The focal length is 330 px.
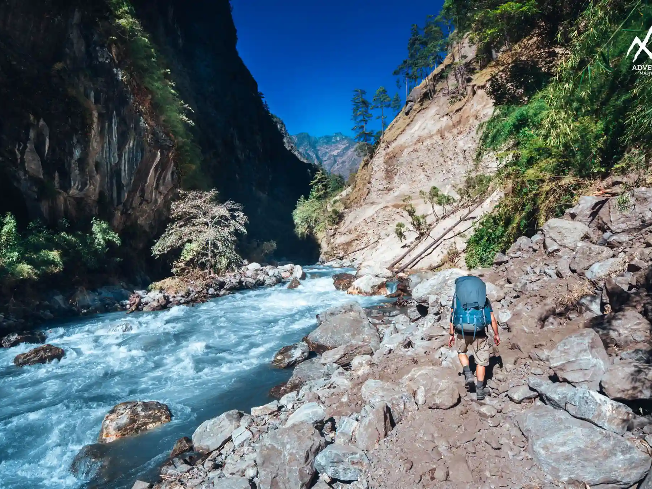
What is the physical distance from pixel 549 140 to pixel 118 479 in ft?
30.1

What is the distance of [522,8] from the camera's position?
46.1 ft

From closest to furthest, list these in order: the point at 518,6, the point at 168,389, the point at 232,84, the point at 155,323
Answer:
the point at 168,389
the point at 155,323
the point at 518,6
the point at 232,84

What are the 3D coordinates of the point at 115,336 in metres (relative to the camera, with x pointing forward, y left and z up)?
(10.62, 6.71, -2.95)

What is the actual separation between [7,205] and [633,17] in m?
18.3

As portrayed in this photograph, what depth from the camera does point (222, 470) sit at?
13.6 feet

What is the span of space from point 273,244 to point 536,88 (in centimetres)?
2169

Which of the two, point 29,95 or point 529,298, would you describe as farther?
point 29,95

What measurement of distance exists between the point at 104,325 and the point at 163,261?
336 inches

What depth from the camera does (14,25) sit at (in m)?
12.6

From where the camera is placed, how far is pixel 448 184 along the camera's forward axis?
25246 mm

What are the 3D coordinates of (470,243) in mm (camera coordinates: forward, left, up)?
(11741, -5267, 39)

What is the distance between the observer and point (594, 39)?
345 cm

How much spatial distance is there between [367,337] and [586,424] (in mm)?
5404

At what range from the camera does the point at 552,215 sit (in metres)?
7.89

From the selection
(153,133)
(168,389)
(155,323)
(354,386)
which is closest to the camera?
(354,386)

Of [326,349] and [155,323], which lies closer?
[326,349]

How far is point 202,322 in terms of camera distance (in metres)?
12.3

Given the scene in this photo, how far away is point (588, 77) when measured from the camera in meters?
3.89

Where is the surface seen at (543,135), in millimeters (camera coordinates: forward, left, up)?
(8835, -6014, 2993)

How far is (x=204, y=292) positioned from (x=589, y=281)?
50.8 feet

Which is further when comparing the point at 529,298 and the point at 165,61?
the point at 165,61

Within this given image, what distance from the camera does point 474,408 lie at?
370 centimetres
